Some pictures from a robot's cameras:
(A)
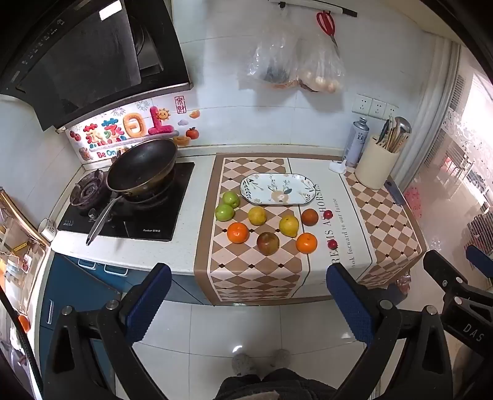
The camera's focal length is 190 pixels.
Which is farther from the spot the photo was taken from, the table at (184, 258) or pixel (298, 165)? pixel (298, 165)
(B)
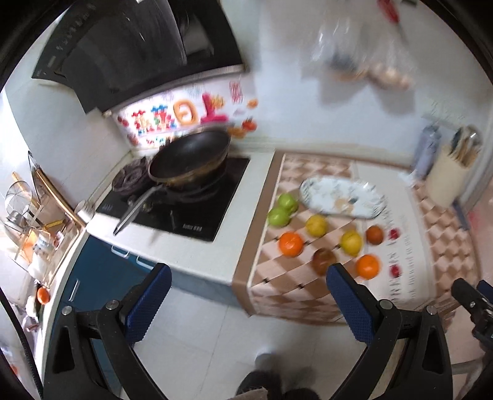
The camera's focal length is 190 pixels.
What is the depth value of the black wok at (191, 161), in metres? 0.694 metres
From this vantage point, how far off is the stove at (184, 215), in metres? 0.596 metres
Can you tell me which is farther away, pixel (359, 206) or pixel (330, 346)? pixel (330, 346)
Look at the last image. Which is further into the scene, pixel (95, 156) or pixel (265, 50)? pixel (95, 156)
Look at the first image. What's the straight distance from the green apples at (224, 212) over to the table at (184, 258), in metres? 0.188 metres
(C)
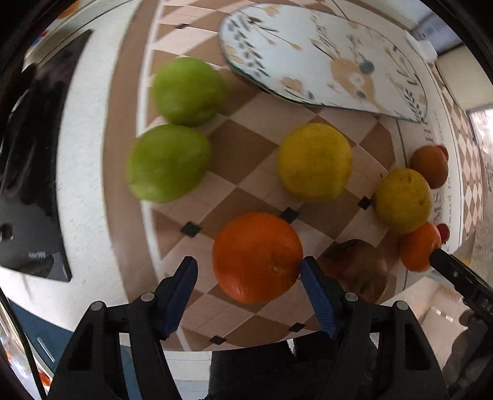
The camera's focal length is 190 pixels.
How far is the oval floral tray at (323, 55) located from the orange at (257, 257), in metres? 0.213 metres
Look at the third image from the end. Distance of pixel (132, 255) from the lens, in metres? 0.525 metres
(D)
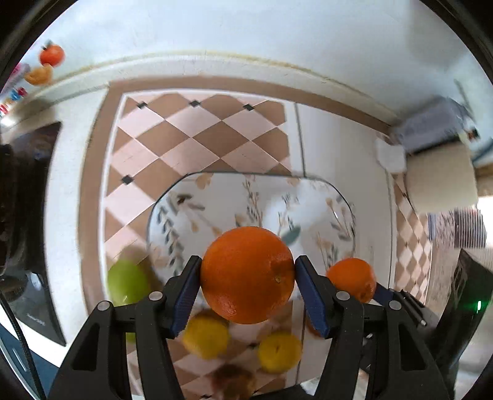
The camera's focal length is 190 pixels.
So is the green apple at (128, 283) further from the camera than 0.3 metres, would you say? no
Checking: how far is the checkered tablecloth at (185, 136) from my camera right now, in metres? 0.234 metres
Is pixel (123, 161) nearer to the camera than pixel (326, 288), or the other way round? pixel (326, 288)
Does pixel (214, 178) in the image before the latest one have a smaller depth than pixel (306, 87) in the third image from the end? yes
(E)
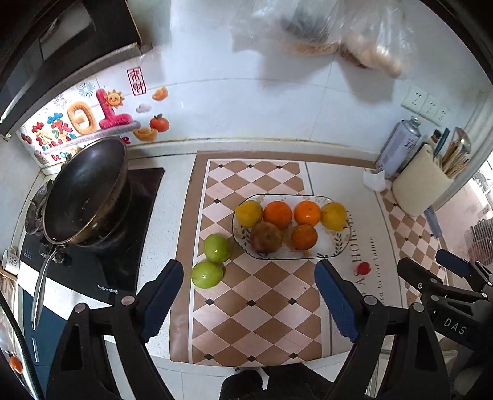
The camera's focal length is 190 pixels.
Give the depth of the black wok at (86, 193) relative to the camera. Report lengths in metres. 0.390 metres
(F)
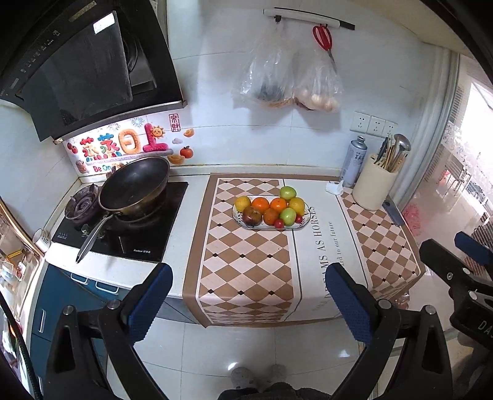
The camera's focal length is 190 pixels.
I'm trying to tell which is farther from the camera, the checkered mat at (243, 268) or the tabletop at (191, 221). the tabletop
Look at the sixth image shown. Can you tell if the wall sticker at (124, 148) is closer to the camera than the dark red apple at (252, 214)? no
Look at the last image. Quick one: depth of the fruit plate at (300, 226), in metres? 0.605 metres
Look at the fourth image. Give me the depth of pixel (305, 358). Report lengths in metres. 0.244 metres
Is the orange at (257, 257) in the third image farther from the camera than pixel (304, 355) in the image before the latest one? no
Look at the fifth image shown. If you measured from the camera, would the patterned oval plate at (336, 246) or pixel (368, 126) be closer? the patterned oval plate at (336, 246)
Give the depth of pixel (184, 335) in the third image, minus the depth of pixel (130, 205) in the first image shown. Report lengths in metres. -0.499 metres
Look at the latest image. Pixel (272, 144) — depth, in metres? 0.757 metres
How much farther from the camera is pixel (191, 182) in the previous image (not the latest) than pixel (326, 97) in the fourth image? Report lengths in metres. 0.190 metres
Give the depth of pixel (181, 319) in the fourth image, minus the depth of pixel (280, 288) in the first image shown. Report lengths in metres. -0.517 metres
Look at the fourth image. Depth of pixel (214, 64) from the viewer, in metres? 0.224 metres
